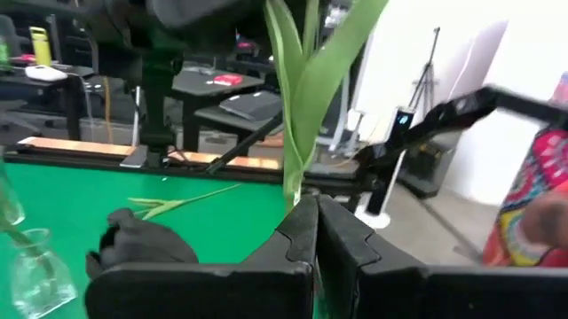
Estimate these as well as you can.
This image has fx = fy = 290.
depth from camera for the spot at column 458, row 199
~104.5 in

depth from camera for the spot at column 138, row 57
~9.4 in

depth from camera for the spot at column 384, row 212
~87.9 in

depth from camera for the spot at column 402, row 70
~116.6 in

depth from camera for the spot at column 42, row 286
~15.3 in

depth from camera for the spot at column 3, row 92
~90.2 in

